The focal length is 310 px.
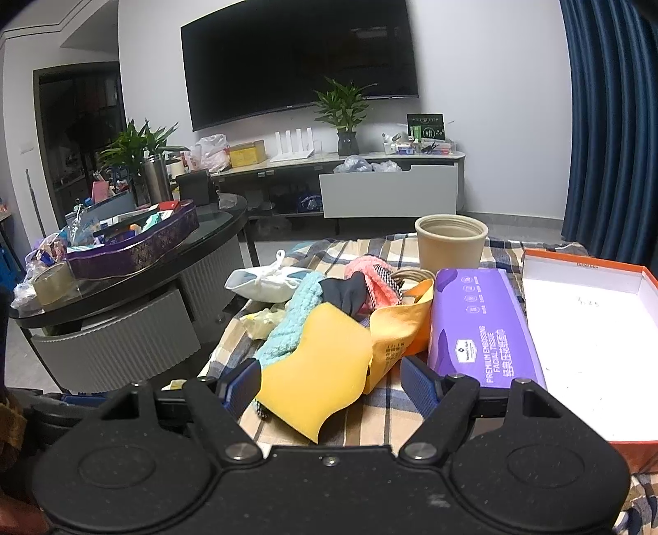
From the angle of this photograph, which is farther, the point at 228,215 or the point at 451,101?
the point at 451,101

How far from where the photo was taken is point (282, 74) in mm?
1388

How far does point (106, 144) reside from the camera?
2.61 meters

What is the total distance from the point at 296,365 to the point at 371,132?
5.254 feet

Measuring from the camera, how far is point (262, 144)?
1644mm

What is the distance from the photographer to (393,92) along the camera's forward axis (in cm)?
133.1

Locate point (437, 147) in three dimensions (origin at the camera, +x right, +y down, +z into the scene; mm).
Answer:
(504, -674, 1298)

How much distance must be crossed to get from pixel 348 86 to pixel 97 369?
1520mm

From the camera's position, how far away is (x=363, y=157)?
130.0cm

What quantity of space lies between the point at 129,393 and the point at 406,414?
0.22 m

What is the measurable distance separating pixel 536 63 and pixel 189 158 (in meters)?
2.06

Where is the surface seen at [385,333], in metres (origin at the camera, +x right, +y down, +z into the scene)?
(0.044, 0.037, 0.248)

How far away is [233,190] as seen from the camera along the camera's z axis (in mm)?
1572

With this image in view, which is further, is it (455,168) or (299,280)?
(455,168)

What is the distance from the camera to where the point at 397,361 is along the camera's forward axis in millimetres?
281

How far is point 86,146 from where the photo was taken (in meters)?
2.41

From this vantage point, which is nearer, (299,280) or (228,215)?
(299,280)
